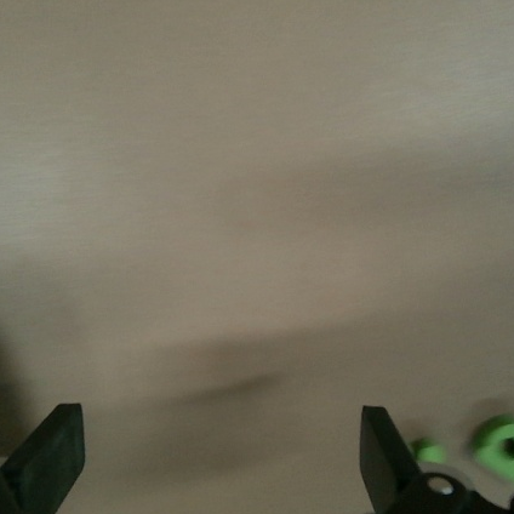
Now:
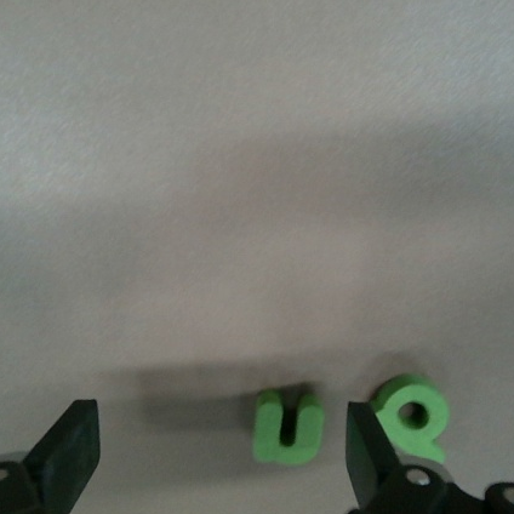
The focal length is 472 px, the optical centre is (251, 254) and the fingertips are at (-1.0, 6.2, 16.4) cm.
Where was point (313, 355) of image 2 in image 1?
[410, 398]
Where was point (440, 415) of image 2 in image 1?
out of view
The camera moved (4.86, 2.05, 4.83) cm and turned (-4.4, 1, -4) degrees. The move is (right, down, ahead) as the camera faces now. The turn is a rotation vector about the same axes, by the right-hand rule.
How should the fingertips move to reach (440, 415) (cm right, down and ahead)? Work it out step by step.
Match in image 1: out of view, so can't triangulate
Depth by eye ≈ 16.3 cm
Right of the camera = (x − centre x) × depth ÷ focal length = (440 − 251) × 16.3 ÷ 472 = 6.5 cm
Down from the camera = (y − centre y) × depth ÷ focal length = (415 − 254) × 16.3 ÷ 472 = 5.6 cm
From the fingertips = (right, down, depth) − fingertips = (6.5, 5.6, 16.3) − (-1.0, 6.2, 16.4) = (7.5, -0.6, -0.1) cm
If I closed now, would that point be between the fingertips? no
